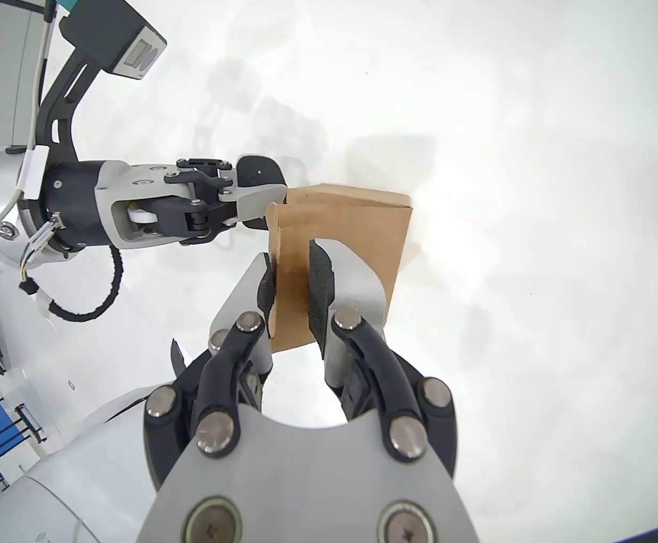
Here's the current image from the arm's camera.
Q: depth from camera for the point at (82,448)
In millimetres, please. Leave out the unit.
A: 330
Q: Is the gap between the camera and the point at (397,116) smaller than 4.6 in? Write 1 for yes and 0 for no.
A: 0
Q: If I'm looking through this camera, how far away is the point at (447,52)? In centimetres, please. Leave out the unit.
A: 17.3
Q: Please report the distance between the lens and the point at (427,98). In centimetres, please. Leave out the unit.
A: 18.8
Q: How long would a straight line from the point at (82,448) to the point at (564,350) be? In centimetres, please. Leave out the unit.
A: 60.3
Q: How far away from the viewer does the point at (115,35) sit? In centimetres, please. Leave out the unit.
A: 10.6
